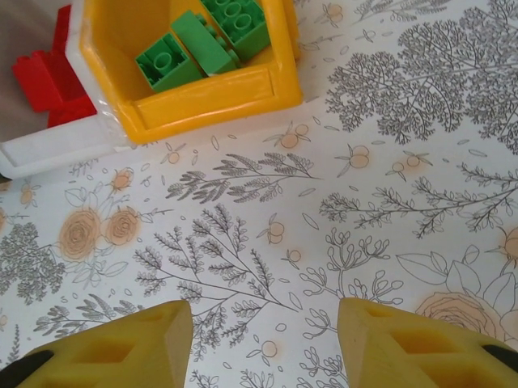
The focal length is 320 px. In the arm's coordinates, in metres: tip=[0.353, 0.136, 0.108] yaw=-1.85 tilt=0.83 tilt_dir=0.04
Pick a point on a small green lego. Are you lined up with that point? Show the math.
Small green lego: at (167, 68)
Spot straight below the gripper: (318, 309)
Offset right in the image ≈ -0.080 m
Offset up in the image ≈ 0.151 m
Image right, in the arm's axes = (cos(yaw), sin(yaw)) = (cos(-1.85), sin(-1.85)) = (-0.276, -0.961)
Image up, in the arm's axes = (-sin(yaw), cos(yaw)) = (0.961, -0.276)
Move = offset right × image right + offset up × image up = -0.080 × (-0.276, -0.961) + 0.151 × (0.961, -0.276) = (0.167, 0.035) m
Goal = tip + move = (0.353, 0.136) + (0.167, 0.035) = (0.520, 0.171) m
Length of the move = √(0.167² + 0.035²) = 0.171 m
Lined up (within 0.02 m)? 0.171 ≥ 0.02, so no
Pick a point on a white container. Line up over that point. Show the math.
White container: at (33, 149)
Spot straight below the gripper: (318, 309)
Offset right in the image ≈ -0.194 m
Offset up in the image ≈ 0.114 m
Image right, in the arm's axes = (cos(yaw), sin(yaw)) = (cos(-1.85), sin(-1.85)) = (-0.276, -0.961)
Image up, in the arm's axes = (-sin(yaw), cos(yaw)) = (0.961, -0.276)
Move = offset right × image right + offset up × image up = -0.194 × (-0.276, -0.961) + 0.114 × (0.961, -0.276) = (0.163, 0.155) m
Goal = tip + move = (0.353, 0.136) + (0.163, 0.155) = (0.516, 0.291) m
Length of the move = √(0.163² + 0.155²) = 0.225 m
Lined up before the move (within 0.02 m)? 0.225 ≥ 0.02, so no
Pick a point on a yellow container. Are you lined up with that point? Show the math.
Yellow container: at (119, 28)
Spot straight below the gripper: (318, 309)
Offset right in the image ≈ -0.104 m
Offset up in the image ≈ 0.174 m
Image right, in the arm's axes = (cos(yaw), sin(yaw)) = (cos(-1.85), sin(-1.85)) = (-0.276, -0.961)
Image up, in the arm's axes = (-sin(yaw), cos(yaw)) = (0.961, -0.276)
Move = offset right × image right + offset up × image up = -0.104 × (-0.276, -0.961) + 0.174 × (0.961, -0.276) = (0.196, 0.052) m
Goal = tip + move = (0.353, 0.136) + (0.196, 0.052) = (0.549, 0.188) m
Length of the move = √(0.196² + 0.052²) = 0.203 m
Lined up (within 0.02 m)? 0.203 ≥ 0.02, so no
